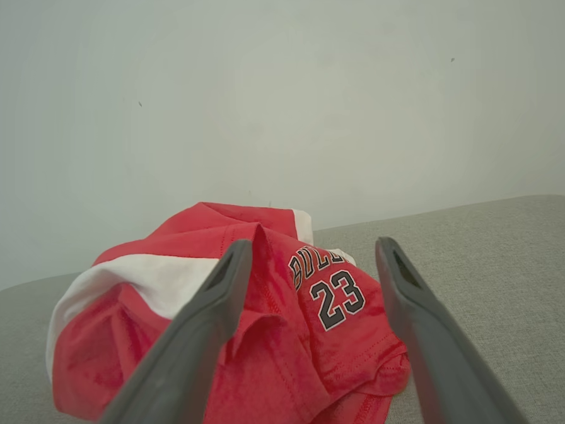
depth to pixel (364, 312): 21.9 centimetres.
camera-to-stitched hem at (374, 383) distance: 20.0 centimetres.
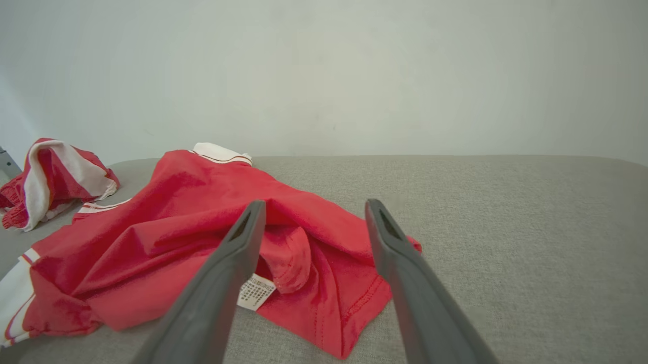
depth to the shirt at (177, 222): 20.9 centimetres.
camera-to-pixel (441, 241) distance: 22.5 centimetres.
